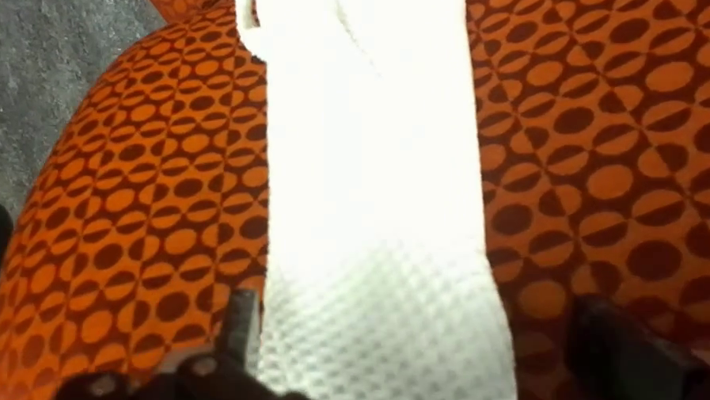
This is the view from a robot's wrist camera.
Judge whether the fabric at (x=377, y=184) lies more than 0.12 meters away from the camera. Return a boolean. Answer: True
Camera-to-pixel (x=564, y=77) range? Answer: 0.21 meters
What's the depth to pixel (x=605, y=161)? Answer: 0.19 meters
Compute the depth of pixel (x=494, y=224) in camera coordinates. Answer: 0.19 meters
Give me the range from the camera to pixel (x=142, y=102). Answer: 0.29 meters
